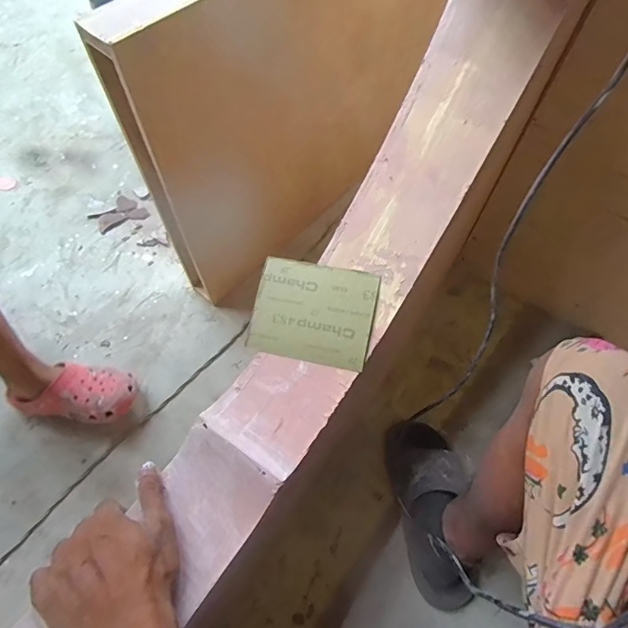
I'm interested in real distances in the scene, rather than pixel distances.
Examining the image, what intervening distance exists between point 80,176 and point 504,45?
3.494 ft

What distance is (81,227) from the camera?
1040mm

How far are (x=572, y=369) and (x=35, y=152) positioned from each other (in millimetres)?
1359

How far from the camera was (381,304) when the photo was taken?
1.604ft

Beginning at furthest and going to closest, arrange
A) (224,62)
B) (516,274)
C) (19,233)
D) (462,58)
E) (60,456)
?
1. (19,233)
2. (516,274)
3. (60,456)
4. (224,62)
5. (462,58)

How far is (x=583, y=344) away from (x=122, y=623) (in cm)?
46.7

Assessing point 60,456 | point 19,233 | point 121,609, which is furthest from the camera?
point 19,233

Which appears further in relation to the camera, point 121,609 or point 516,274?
point 516,274

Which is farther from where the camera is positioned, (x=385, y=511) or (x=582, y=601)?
(x=385, y=511)

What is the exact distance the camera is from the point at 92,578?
1.116 ft

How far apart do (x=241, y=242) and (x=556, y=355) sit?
2.145 feet

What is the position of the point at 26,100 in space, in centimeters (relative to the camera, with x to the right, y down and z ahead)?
(-84.8, -63.0, 125.9)

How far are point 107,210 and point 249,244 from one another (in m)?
0.419

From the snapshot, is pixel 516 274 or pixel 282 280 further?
pixel 516 274

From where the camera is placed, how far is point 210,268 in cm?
87.4

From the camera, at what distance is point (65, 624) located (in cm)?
33.0

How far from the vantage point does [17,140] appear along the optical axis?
3.901 ft

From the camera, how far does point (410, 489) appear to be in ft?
2.262

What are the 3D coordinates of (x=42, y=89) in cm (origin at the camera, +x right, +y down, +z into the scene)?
(-81.3, -67.2, 127.5)

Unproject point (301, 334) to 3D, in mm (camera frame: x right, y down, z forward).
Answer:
(-15, 24, 494)

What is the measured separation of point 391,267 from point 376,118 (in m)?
0.501

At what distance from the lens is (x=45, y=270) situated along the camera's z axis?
982 millimetres

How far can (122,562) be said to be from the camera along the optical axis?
35.0 cm
